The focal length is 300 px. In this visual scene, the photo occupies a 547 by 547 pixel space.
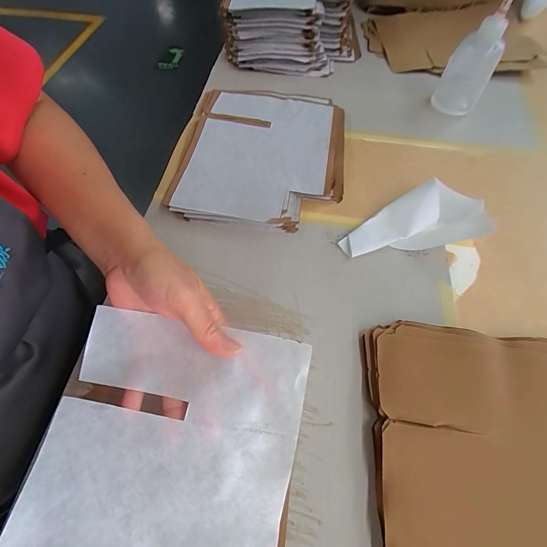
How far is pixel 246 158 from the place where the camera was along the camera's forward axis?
1.307 ft

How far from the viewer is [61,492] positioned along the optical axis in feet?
0.667

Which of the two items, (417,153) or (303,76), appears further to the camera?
(303,76)

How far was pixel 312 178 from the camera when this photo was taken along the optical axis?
0.381 m

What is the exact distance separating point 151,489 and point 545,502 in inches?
11.51

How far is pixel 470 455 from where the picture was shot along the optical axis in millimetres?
239

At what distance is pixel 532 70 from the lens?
0.508m

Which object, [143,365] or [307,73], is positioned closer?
[143,365]

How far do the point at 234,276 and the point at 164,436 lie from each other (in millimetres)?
166

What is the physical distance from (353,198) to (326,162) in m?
0.060

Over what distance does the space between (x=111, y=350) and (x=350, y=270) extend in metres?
0.248

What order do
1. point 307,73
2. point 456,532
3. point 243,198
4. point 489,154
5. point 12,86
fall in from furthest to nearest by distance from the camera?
point 307,73 → point 489,154 → point 243,198 → point 12,86 → point 456,532

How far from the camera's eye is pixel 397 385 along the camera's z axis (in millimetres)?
265

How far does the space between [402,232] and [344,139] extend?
18.4 cm

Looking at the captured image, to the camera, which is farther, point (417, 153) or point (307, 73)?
point (307, 73)

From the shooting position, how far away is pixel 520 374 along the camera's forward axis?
0.264 meters

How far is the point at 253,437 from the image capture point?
0.745 ft

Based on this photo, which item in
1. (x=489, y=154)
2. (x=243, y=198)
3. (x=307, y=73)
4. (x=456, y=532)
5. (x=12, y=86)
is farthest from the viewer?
(x=307, y=73)

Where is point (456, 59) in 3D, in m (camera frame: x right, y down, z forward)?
(0.275, -0.322, 0.452)

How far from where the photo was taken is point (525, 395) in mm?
256

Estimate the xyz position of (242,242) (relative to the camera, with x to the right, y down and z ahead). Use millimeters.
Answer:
(-37, -37, 352)

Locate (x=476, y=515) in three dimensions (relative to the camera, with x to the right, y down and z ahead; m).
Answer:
(0.151, 0.179, 0.222)

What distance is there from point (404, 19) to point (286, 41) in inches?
12.67
